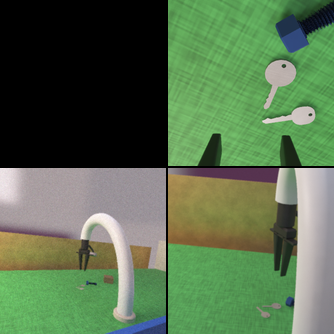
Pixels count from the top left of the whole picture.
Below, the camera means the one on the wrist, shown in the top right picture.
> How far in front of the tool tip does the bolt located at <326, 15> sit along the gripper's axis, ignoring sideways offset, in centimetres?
8.0 cm
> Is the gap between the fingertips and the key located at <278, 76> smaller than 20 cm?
Yes
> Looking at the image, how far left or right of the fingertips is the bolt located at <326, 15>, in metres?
Right by 0.053 m
